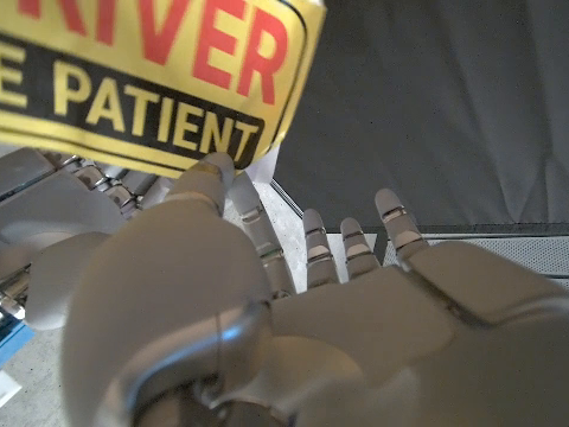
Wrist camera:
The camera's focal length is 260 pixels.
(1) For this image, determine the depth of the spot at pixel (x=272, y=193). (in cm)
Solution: 103 cm
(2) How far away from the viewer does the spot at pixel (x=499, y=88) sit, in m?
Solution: 0.43 m
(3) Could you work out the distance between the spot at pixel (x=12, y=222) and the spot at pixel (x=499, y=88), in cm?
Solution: 60 cm
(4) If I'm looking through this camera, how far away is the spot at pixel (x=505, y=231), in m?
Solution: 0.63 m
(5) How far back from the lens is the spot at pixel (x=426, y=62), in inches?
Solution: 18 in
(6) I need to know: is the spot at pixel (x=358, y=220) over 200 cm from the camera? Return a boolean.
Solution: false
